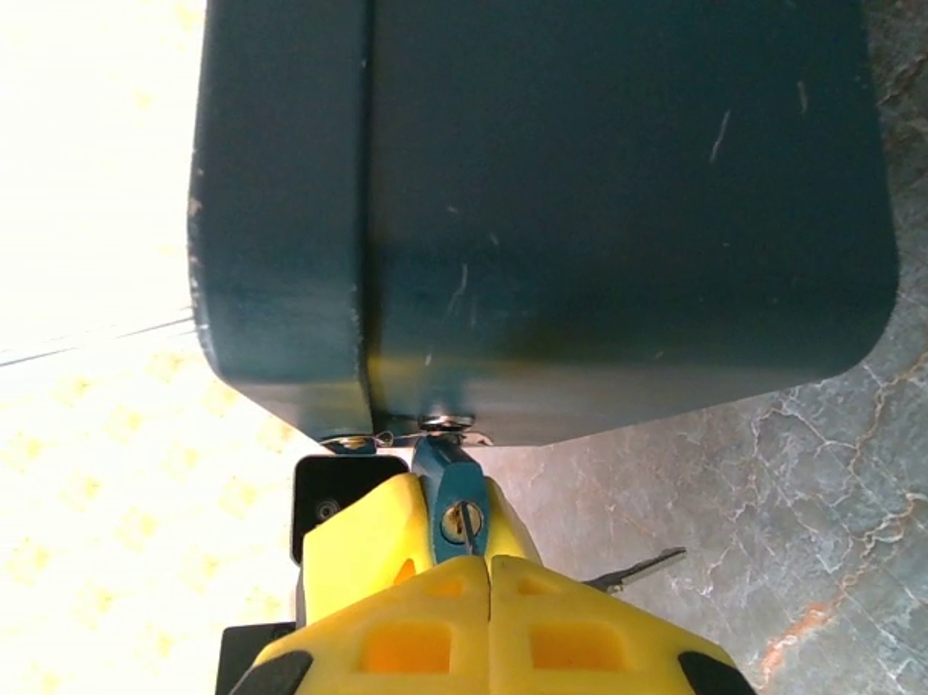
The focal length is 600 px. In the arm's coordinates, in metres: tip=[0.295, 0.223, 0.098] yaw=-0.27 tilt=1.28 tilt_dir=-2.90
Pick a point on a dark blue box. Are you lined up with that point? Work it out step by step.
Dark blue box: at (610, 214)
Spot straight below the gripper: (922, 434)
Gap right in the image ≈ -0.020 m
Gap up in the image ≈ 0.053 m
Image right, in the arm's axes = (cos(yaw), sin(yaw)) = (cos(-0.27), sin(-0.27)) = (0.964, -0.267)
Image up, in the arm's axes = (-sin(yaw), cos(yaw)) = (0.267, 0.964)
Move = gap right × image right + gap up × image up = -0.020 × (0.964, -0.267) + 0.053 × (0.267, 0.964) = (-0.005, 0.056) m
Goal = tip + move = (0.295, 0.223) + (-0.005, 0.056) = (0.290, 0.279) m
Distance to move = √((-0.005)² + 0.056²) = 0.056 m
Lined up (within 0.02 m)? 0.056 ≥ 0.02, so no
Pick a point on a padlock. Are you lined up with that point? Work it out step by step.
Padlock: at (459, 494)
Spot straight below the gripper: (922, 434)
Gap right in the image ≈ -0.022 m
Gap up in the image ≈ -0.012 m
Image right, in the arm's axes = (cos(yaw), sin(yaw)) = (cos(-0.27), sin(-0.27)) = (0.964, -0.267)
Image up, in the arm's axes = (-sin(yaw), cos(yaw)) = (0.267, 0.964)
Move = gap right × image right + gap up × image up = -0.022 × (0.964, -0.267) + (-0.012) × (0.267, 0.964) = (-0.024, -0.006) m
Goal = tip + move = (0.295, 0.223) + (-0.024, -0.006) = (0.271, 0.217) m
Distance to move = √((-0.024)² + (-0.006)²) = 0.025 m
Lined up (within 0.02 m)? 0.025 ≥ 0.02, so no
